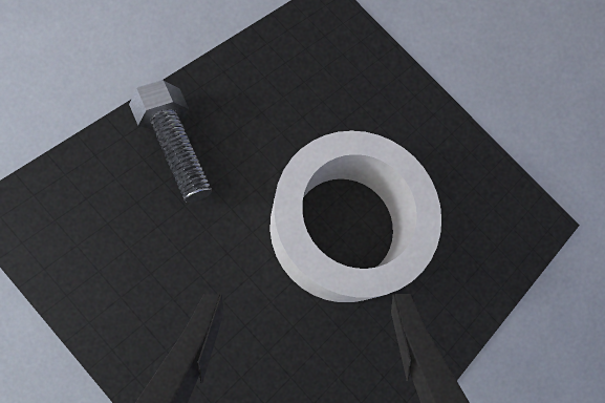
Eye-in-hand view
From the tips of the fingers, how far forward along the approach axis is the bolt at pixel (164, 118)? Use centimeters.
approx. 14.9 centimeters
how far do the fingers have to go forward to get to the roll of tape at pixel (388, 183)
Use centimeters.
approx. 13.9 centimeters
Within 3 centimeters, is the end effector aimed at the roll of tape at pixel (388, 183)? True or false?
false
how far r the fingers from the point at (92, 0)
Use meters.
approx. 0.311 meters
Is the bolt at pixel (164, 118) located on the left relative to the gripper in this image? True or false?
true
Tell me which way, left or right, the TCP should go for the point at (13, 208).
left
